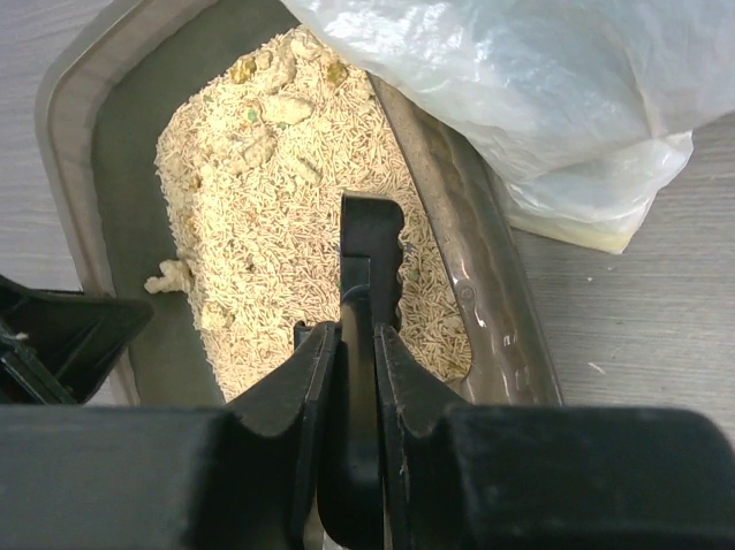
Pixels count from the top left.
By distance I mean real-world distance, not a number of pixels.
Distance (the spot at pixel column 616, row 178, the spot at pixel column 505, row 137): 76 mm
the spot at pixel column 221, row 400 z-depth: 344 mm
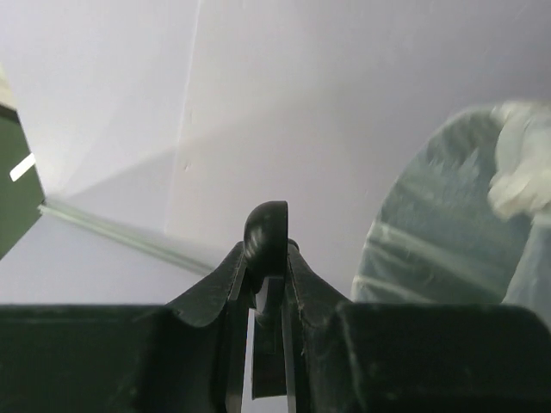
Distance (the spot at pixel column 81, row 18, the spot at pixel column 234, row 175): 344 mm
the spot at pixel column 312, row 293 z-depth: 89 mm
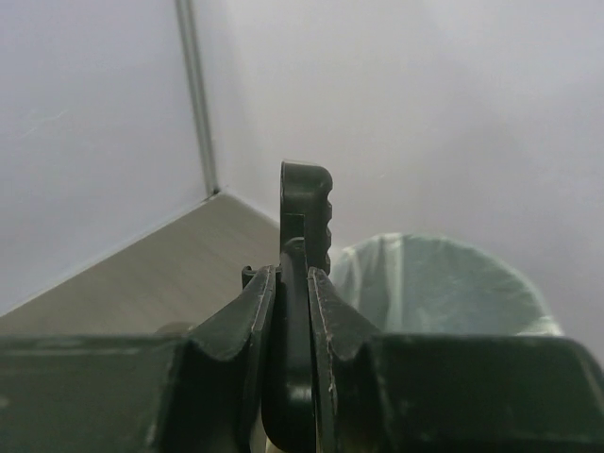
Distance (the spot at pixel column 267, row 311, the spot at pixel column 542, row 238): 546 mm
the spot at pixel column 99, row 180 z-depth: 785 mm
